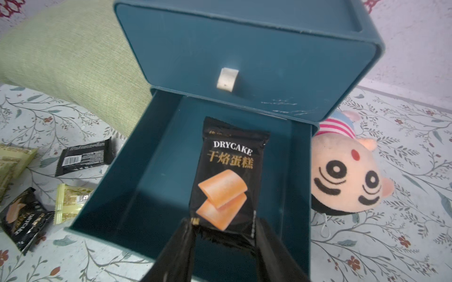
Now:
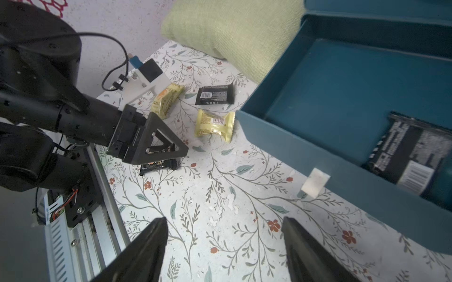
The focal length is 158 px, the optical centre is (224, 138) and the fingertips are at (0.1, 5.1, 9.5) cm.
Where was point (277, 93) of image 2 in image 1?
[147, 162]
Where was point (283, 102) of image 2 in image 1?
[156, 171]
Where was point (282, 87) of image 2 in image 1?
[153, 153]
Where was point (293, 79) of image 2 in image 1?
[164, 140]
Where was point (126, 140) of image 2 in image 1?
out of view
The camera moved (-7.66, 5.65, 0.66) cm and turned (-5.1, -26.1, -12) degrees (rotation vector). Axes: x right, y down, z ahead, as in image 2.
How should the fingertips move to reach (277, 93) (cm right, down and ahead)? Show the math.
In image 1: (147, 162)
Lens distortion: small
Without the rotation = (147, 162) rotated by (5.1, 26.1, 12) degrees = (223, 138)
Parallax in x = 223 - 277 = -54 px
Pixels from centre = 223 - 224 = -1 px
Depth = (focal length · move right - pixels from centre · move ahead) / parallax = (158 · (-7.66) - (-1) · 0.66) / (-54) = (-1210.28 - (-0.66)) / (-54) = -1209.62 / (-54) = 22.4 cm
Right of the camera ≈ 7.6 cm
Down from the camera ≈ -5.9 cm
Offset = (right, down, depth) - fingertips = (7.6, -5.9, 22.4) - (0.1, 5.1, 9.5) = (7.5, -11.0, 12.9) cm
If I closed now, would that point be between the fingertips? no
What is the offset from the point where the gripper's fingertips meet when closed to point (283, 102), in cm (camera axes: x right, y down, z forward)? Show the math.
In image 1: (156, 171)
Lens distortion: small
Without the rotation = (156, 171) rotated by (5.1, 26.1, 12) degrees = (228, 148)
Parallax in x = 228 - 283 = -55 px
Pixels from centre = 228 - 224 = 4 px
Depth = (focal length · move right - pixels from centre · move ahead) / parallax = (158 · (-7.66) - 4 · 0.66) / (-55) = (-1210.28 - 2.64) / (-55) = -1212.92 / (-55) = 22.1 cm
Right of the camera ≈ 8.3 cm
Down from the camera ≈ -4.6 cm
Offset = (right, down, depth) - fingertips = (8.3, -4.6, 22.1) - (0.1, 5.1, 9.5) = (8.2, -9.7, 12.6) cm
If I closed now, would that point be between the fingertips? no
